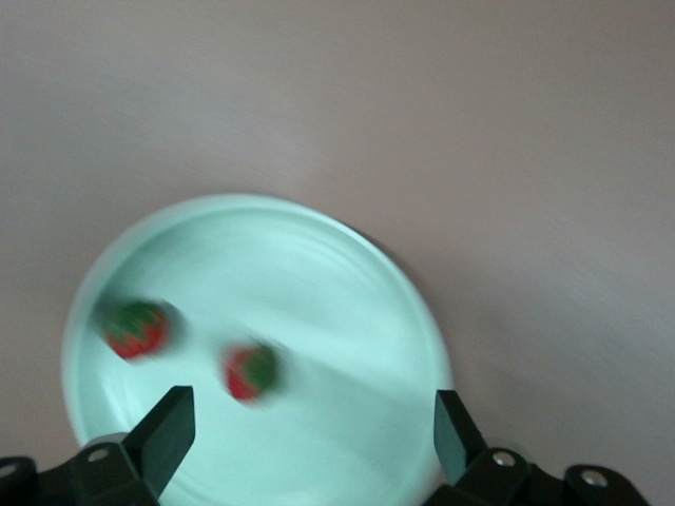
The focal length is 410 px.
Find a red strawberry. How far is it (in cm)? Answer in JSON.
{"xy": [137, 329], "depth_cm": 21.1}
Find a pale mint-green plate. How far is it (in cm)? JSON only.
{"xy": [249, 266], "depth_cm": 22.0}
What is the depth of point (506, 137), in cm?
20.9
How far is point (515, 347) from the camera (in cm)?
22.1
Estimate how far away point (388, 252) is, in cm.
22.0
